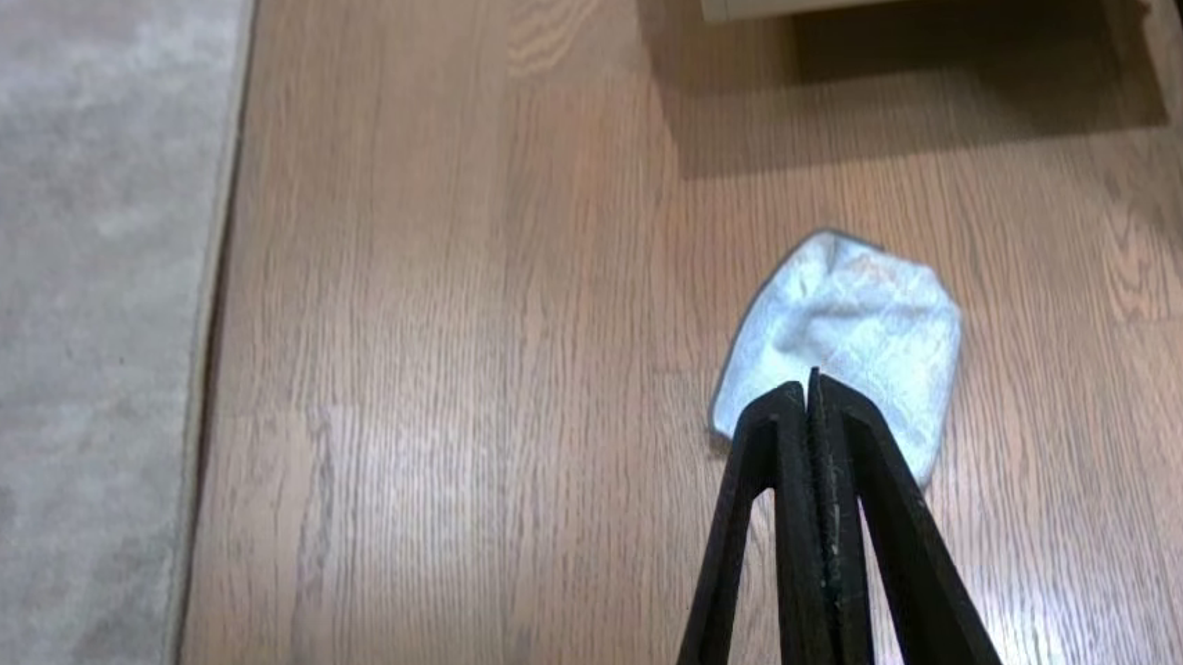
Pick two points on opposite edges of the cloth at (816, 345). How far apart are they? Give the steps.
Physical span ≈ 17.6 cm
Opposite edges: (740, 328), (954, 376)
Span in pixels = √((954 − 740)² + (376 − 328)²) = 219 px
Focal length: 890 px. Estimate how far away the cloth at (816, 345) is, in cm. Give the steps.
Depth = focal length × physical span / span in pixels = 890 × 17.6 / 219 = 71.5 cm
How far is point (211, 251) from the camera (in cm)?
82.1
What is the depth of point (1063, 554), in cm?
67.5
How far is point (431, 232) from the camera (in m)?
0.814
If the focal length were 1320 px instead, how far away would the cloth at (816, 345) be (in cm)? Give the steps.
Depth = focal length × physical span / span in pixels = 1320 × 17.6 / 219 = 106.1 cm
